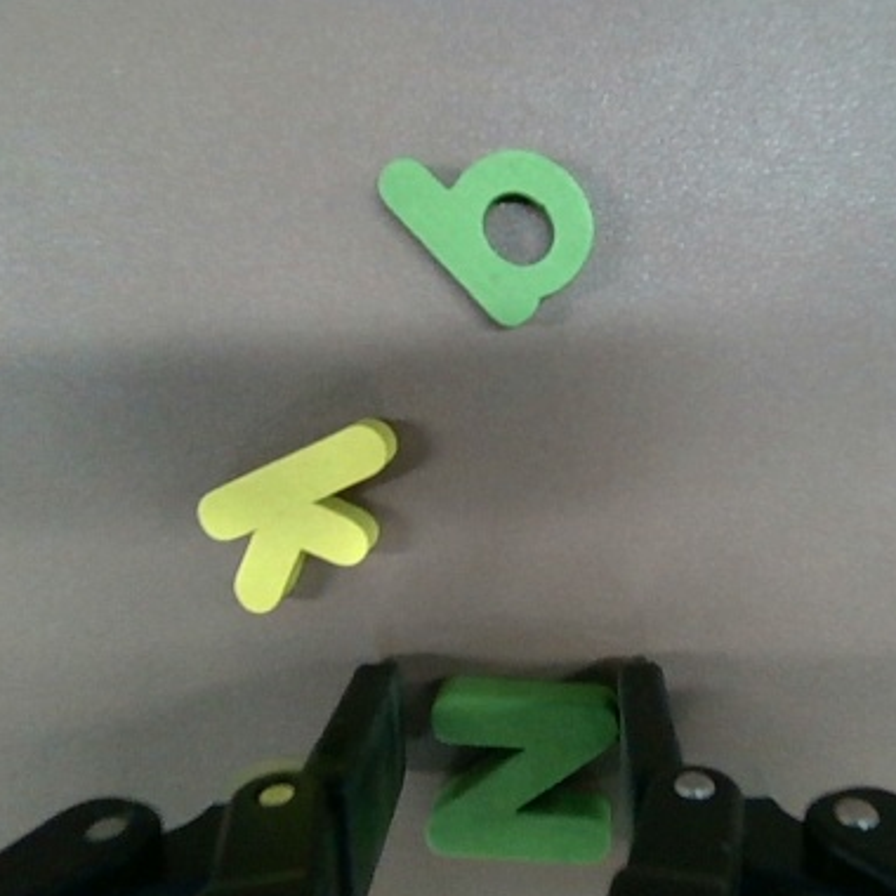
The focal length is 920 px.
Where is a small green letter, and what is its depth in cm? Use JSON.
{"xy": [446, 220], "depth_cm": 14.2}
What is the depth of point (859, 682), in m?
0.156
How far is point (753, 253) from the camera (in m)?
0.148
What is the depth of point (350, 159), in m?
0.148
